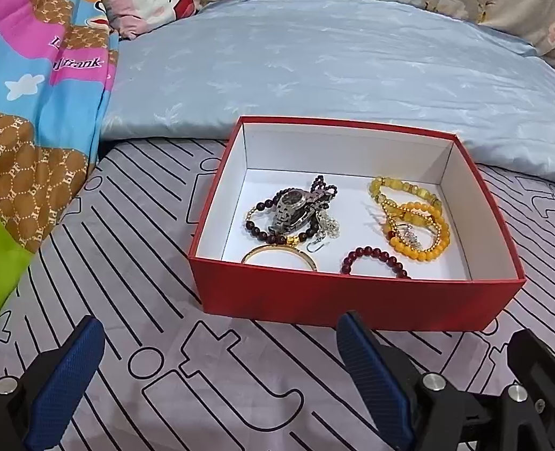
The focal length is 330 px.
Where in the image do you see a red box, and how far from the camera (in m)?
(357,302), 0.199 m

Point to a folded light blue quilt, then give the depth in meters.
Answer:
[325, 64], 0.496 meters

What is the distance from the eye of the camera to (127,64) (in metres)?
0.525

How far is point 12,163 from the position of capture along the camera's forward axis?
0.300 metres

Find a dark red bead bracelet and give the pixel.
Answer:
(376, 259)

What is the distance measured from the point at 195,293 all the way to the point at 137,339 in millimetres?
58

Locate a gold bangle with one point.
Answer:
[279,254]

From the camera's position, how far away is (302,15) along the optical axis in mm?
765

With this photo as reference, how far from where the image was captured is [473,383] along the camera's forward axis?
192mm

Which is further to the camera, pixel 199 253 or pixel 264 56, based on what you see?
pixel 264 56

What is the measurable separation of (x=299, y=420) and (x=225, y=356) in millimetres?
68

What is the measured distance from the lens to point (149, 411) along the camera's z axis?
179 millimetres

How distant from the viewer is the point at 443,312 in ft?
0.660

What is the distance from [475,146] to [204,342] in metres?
0.374

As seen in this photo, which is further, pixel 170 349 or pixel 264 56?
pixel 264 56

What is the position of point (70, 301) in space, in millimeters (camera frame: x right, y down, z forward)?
(-169, 65, 230)

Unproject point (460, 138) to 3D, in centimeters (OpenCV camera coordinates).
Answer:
(23.0, -10.4, 35.2)

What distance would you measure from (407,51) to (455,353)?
0.606 metres

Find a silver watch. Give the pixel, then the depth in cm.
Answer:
(293,208), 28.1 cm

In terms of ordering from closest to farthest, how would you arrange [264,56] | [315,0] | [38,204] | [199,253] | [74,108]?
[199,253]
[38,204]
[74,108]
[264,56]
[315,0]

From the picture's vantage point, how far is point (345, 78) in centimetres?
45.7

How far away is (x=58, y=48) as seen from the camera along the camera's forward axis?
40.8 cm
